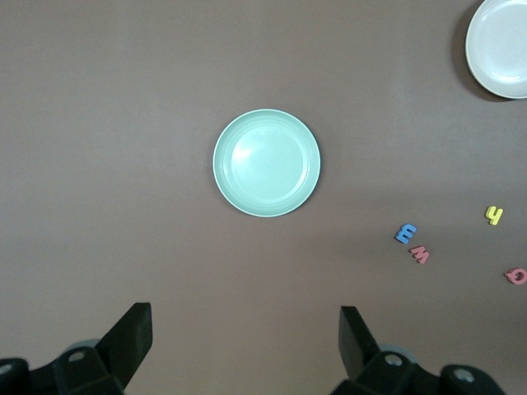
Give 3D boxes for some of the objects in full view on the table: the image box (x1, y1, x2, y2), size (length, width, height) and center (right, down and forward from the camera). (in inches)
1. mint green plate: [213, 109, 320, 217], [7.7, 7.7, 0.8], [0.3, -2.6, 24.0] in

